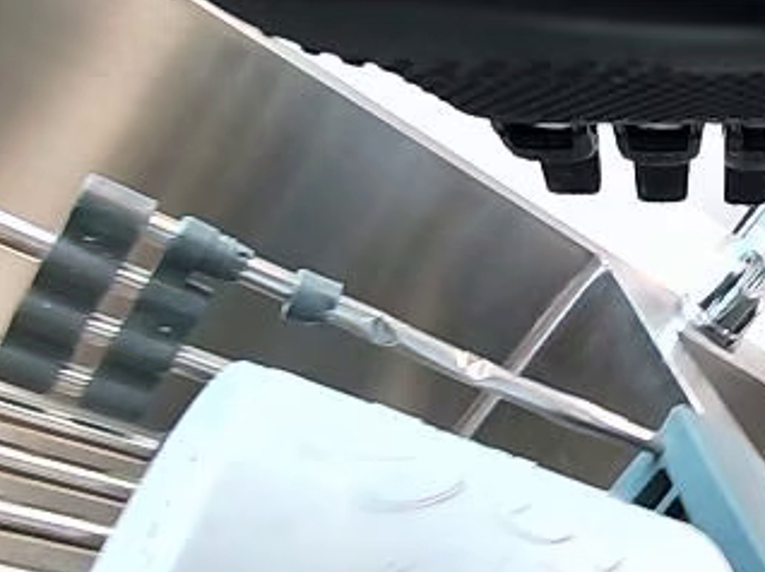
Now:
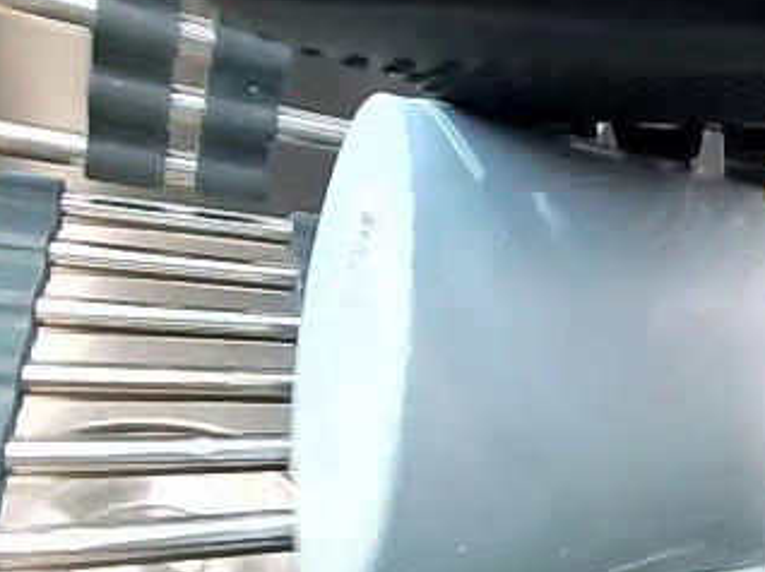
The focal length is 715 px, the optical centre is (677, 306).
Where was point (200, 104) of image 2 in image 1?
[113, 333]
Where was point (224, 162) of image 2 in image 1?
[114, 381]
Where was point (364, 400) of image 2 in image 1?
out of view
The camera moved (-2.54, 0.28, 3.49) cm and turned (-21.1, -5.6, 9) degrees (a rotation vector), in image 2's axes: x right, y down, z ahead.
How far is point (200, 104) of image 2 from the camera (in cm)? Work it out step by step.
Match in image 1: (113, 333)
Lens distortion: small
Without the rotation = (113, 333) rotated by (21.1, 5.6, -9) degrees = (194, 152)
Shift in y = 152 - 104 = 48 px
Pixels from centre = 152 - 306 = -154 px
Depth = (focal length × move down - pixels from centre × move ahead) / shift = (715 × 0.28 - (-154) × 3.49) / 48 = (200.2 - (-537.46)) / 48 = 737.66 / 48 = 15.4 cm
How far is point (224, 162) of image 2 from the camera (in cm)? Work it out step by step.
Match in image 1: (114, 381)
Lens distortion: small
Without the rotation = (114, 381) rotated by (21.1, 5.6, -9) degrees = (213, 197)
Shift in y = 197 - 162 = 35 px
Pixels from centre = 197 - 306 = -109 px
Depth = (focal length × move down - pixels from centre × move ahead) / shift = (715 × 0.28 - (-109) × 3.49) / 35 = (200.2 - (-380.41)) / 35 = 580.61 / 35 = 16.6 cm
